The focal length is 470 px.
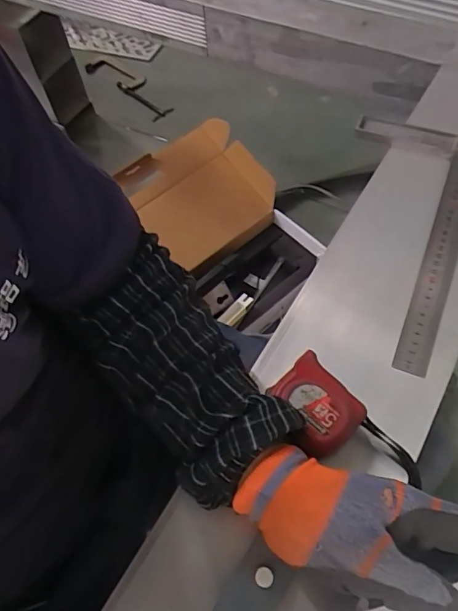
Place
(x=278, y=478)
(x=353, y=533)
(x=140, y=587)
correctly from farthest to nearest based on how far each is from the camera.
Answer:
(x=140, y=587) → (x=278, y=478) → (x=353, y=533)

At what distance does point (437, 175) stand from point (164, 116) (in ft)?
3.66

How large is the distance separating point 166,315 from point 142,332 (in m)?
0.02

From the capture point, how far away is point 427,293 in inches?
17.25

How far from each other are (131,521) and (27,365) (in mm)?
184

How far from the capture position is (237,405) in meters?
0.33

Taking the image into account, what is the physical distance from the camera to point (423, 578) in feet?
0.86

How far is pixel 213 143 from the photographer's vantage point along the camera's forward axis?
117.7 centimetres

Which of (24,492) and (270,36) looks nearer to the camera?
(24,492)

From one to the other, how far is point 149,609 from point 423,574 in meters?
0.19

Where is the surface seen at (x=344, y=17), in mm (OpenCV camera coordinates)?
(186, -463, 758)

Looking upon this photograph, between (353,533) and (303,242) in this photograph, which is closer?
(353,533)

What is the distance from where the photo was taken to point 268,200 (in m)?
1.16

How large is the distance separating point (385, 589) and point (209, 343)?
7.67 inches

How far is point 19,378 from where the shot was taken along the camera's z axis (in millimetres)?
289

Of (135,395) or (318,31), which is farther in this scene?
(318,31)

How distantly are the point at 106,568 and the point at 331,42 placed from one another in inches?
30.54

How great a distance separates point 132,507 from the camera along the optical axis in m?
0.40

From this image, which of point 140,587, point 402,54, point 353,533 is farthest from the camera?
point 402,54

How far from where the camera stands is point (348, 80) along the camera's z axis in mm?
792

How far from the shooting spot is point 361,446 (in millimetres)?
397

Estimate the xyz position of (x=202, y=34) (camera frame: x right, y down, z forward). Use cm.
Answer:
(-5.0, -50.5, 88.0)

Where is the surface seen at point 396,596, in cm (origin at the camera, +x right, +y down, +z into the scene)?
(9.1, 15.9, 25.7)
